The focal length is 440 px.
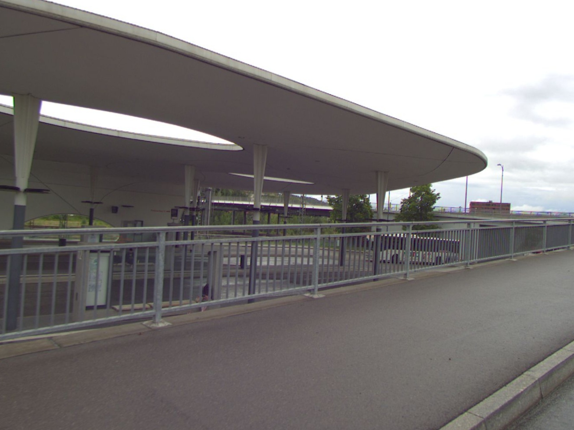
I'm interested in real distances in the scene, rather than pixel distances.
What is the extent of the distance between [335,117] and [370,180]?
1715cm

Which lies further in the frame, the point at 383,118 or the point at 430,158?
the point at 430,158

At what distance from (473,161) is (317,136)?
10974mm

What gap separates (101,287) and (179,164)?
15.5m

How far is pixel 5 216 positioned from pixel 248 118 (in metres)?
34.1

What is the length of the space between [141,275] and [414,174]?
1695 centimetres

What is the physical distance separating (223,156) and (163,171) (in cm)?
1013

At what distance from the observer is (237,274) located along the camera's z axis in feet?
92.9

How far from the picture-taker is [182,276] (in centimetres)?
2534

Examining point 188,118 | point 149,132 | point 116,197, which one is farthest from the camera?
point 116,197

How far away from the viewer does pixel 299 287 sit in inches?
992

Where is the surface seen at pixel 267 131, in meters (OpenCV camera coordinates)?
(-0.76, -3.01, 16.21)

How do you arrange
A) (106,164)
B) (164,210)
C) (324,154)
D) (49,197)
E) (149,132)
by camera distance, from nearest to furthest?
(324,154)
(149,132)
(106,164)
(49,197)
(164,210)

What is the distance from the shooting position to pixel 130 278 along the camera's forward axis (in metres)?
23.3

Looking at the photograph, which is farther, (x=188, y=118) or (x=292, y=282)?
(x=292, y=282)

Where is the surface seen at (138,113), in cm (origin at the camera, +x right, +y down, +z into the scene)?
(-499, -328, 1429)

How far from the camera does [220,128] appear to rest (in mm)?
16035

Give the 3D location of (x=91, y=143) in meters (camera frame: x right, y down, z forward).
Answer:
(-10.71, -3.75, 23.03)

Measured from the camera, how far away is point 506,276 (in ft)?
27.9

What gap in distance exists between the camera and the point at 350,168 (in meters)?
25.9

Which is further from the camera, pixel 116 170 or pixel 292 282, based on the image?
pixel 116 170

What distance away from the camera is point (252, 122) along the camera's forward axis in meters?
15.2

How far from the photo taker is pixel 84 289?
13.4 m
